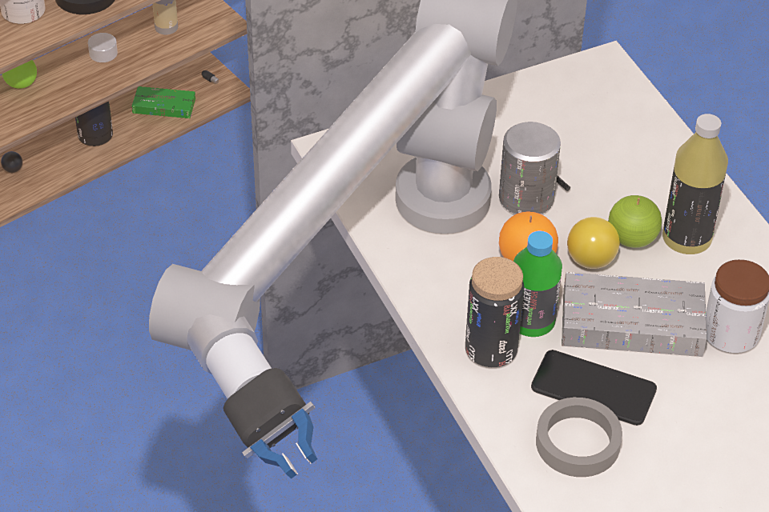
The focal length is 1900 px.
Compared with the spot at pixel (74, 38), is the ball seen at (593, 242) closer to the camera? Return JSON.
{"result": true}
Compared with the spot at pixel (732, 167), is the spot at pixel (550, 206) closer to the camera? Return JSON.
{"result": true}
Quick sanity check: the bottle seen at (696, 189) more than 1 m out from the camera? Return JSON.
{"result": true}
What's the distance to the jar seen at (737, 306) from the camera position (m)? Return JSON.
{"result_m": 2.29}
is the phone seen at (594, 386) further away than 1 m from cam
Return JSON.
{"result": true}
